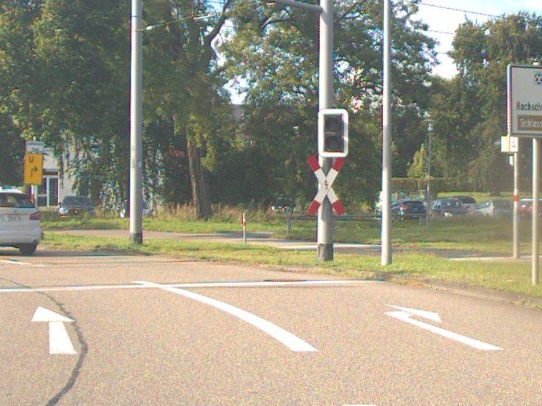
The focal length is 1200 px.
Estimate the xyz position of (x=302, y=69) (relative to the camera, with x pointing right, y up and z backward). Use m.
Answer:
(1.44, 5.86, -55.02)

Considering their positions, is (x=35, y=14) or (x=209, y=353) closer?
(x=209, y=353)

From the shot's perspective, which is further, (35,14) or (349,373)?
(35,14)

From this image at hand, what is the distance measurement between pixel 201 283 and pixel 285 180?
3467 cm

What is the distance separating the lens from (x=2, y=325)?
1374cm

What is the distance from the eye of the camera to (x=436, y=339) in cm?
1247

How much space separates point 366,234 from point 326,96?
11.5 meters

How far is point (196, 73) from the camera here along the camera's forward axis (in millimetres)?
44771

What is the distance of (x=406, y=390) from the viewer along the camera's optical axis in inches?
364

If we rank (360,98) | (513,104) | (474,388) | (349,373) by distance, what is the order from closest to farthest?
(474,388) → (349,373) → (513,104) → (360,98)

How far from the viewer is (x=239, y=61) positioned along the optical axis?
53.4 m

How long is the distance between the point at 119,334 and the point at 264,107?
129 ft

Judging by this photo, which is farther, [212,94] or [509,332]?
[212,94]

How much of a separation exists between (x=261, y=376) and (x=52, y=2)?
27.3 m

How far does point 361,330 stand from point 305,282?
294 inches

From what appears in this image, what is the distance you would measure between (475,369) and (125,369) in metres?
3.01

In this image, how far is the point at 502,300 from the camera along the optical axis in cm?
1773

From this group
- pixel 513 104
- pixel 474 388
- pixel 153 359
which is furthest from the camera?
pixel 513 104

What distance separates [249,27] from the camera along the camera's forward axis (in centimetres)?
5148

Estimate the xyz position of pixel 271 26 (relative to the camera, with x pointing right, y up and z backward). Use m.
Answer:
(0.03, 7.09, -50.54)

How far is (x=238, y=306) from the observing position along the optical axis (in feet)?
53.1

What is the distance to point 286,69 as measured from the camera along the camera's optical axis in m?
52.8

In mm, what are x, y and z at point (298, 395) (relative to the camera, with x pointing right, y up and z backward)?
(209, -1368, -8949)
